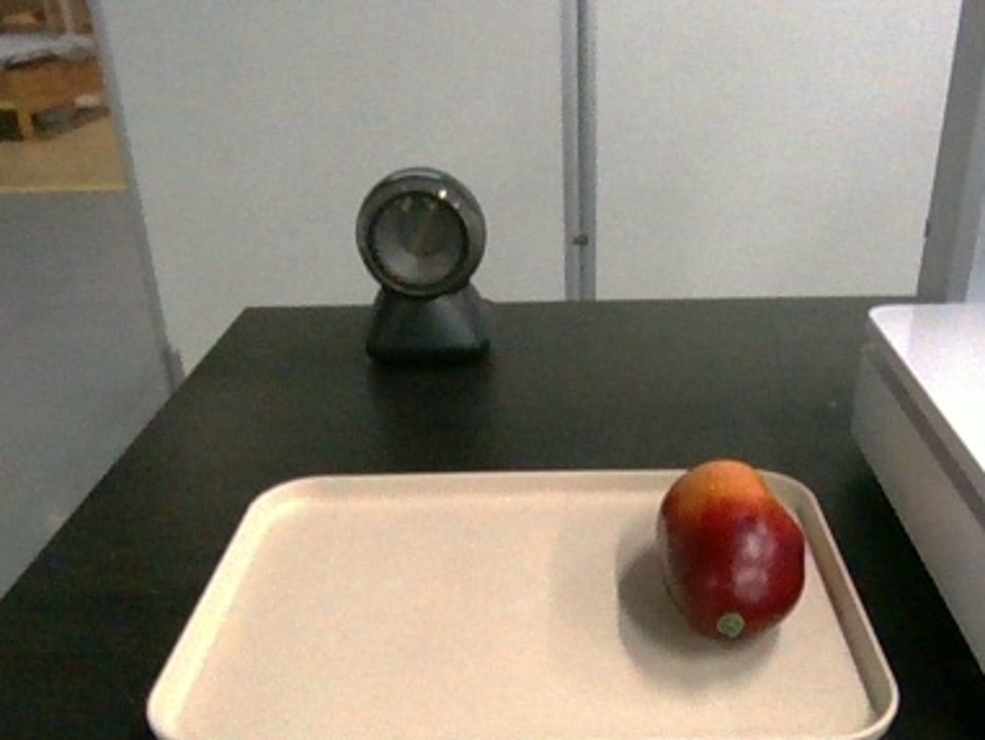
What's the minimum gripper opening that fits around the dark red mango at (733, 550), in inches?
My estimate is 2.4 in.
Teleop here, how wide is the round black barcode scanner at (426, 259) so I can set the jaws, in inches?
3.2 in, roughly.
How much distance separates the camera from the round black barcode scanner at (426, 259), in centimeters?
Somewhere near 73.5 cm.
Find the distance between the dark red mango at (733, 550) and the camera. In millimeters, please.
About 430 mm from the camera.
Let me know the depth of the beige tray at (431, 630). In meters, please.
Approximately 0.473 m.
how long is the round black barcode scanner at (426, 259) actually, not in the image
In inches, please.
I'd guess 5.3 in.
